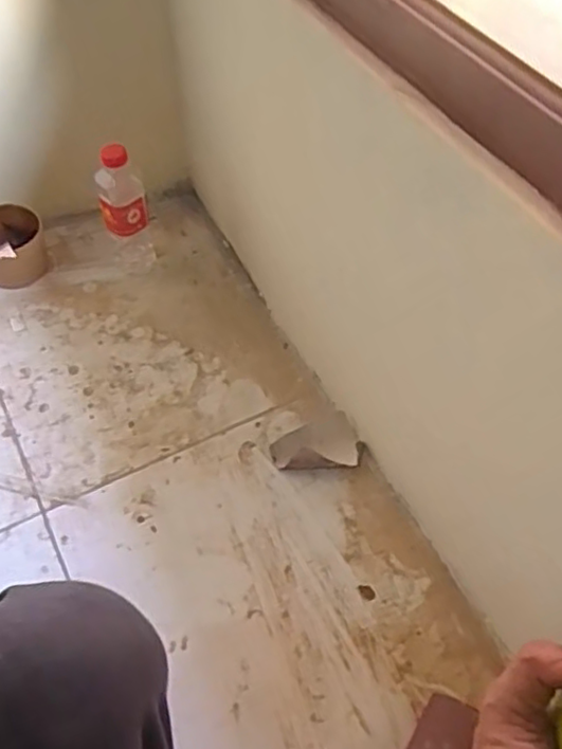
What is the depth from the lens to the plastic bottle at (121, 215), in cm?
95.0
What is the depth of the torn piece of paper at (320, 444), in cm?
81.3
